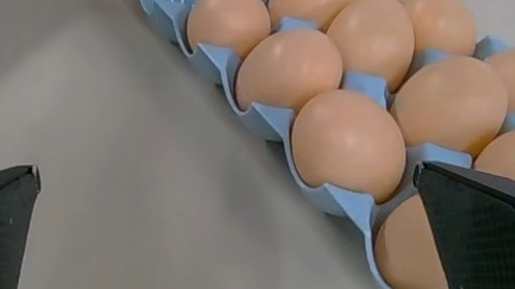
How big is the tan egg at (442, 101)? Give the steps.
Actual span ≈ 4.4 cm
Edges: (397, 94), (506, 112)
Apparent span = √((506 - 397)² + (112 - 94)²) = 110 px
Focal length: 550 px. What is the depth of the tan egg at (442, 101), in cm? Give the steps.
Depth = focal length × actual span / apparent span = 550 × 4.4 / 110 = 22.0 cm
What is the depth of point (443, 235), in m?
0.10
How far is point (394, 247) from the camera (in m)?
0.19
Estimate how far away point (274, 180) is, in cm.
24.8
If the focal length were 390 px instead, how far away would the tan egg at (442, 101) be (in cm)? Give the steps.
Depth = focal length × actual span / apparent span = 390 × 4.4 / 110 = 15.6 cm
